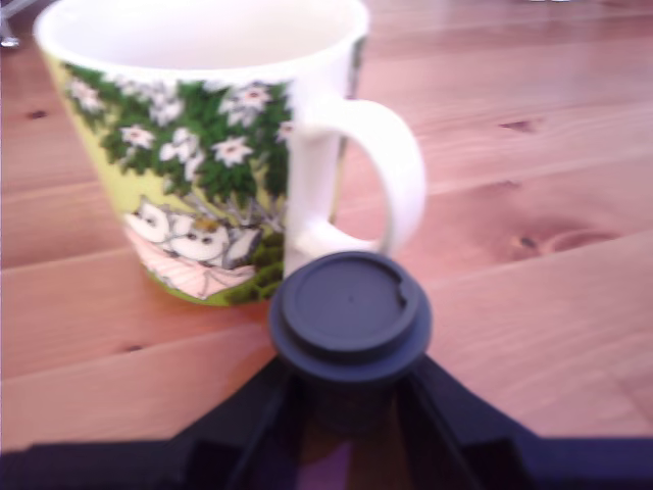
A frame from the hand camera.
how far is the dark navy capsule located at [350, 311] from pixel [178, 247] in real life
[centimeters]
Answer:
The direct distance between pixel [178, 247] and the dark navy capsule located at [350, 311] works out to 6.4 cm.
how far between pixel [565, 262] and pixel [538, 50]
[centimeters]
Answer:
Straight-line distance, pixel [565, 262] to pixel [538, 50]: 22.2 cm.
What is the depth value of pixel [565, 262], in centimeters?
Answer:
From where the picture was taken, pixel [565, 262] is about 17.2 cm away.
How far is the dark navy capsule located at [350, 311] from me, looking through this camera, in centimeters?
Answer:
Along the camera's viewing axis, the dark navy capsule located at [350, 311] is 8.9 cm out.
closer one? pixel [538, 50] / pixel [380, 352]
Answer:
Between pixel [538, 50] and pixel [380, 352], the one that comes first in depth is pixel [380, 352].
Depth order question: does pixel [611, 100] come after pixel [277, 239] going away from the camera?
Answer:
Yes
